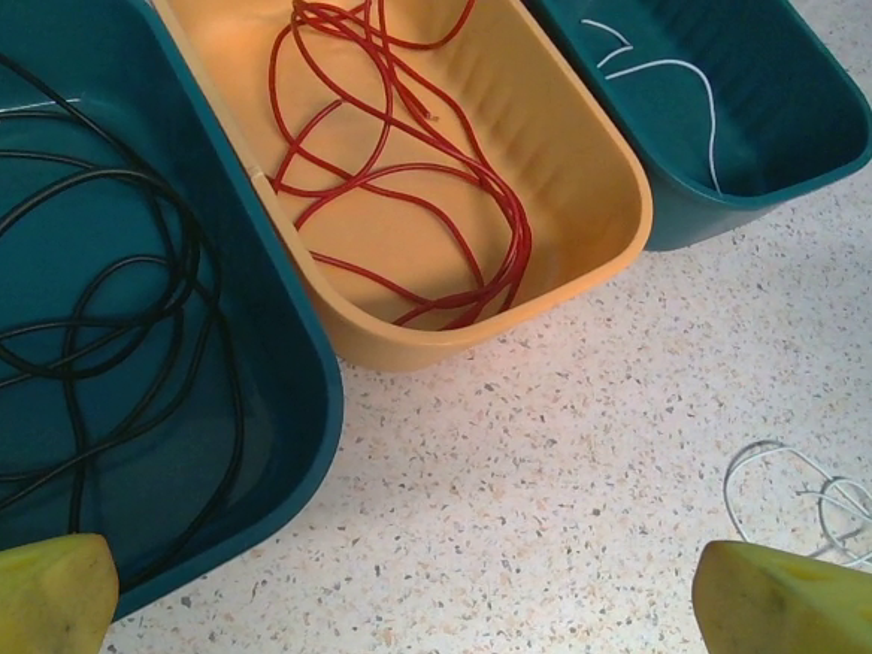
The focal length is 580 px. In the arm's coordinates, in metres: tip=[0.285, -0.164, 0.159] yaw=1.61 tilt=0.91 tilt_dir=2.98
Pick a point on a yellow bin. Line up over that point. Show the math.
Yellow bin: pixel (548, 138)
Going straight down, the gripper lands at: (307, 594)
Gap right in the image ~ 0.101 m
Gap up in the image ~ 0.212 m
Image right, in the arm's axes = (cos(yaw), sin(yaw)) = (cos(1.61), sin(1.61)) = (-0.039, 0.999)
Image up, in the arm's axes = (-sin(yaw), cos(yaw)) = (-0.999, -0.039)
Move = gap right * image right + gap up * image up = 0.101 * (-0.039, 0.999) + 0.212 * (-0.999, -0.039) = (-0.216, 0.093) m
Target = tip + move = (0.285, -0.164) + (-0.216, 0.093) = (0.069, -0.071) m
Distance to move = sqrt((-0.216)**2 + 0.093**2) = 0.235 m
Lined up to begin with (within 0.02 m)? 0.235 >= 0.02, so no
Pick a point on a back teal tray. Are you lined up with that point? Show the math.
Back teal tray: pixel (793, 133)
Going straight down, the gripper lands at: (307, 594)
Gap right in the image ~ 0.266 m
Gap up in the image ~ 0.256 m
Image right, in the arm's axes = (cos(yaw), sin(yaw)) = (cos(1.61), sin(1.61)) = (-0.039, 0.999)
Image up, in the arm's axes = (-sin(yaw), cos(yaw)) = (-0.999, -0.039)
Move = gap right * image right + gap up * image up = 0.266 * (-0.039, 0.999) + 0.256 * (-0.999, -0.039) = (-0.266, 0.256) m
Target = tip + move = (0.285, -0.164) + (-0.266, 0.256) = (0.019, 0.092) m
Distance to move = sqrt((-0.266)**2 + 0.256**2) = 0.369 m
Lined up (within 0.02 m)? 0.369 >= 0.02, so no
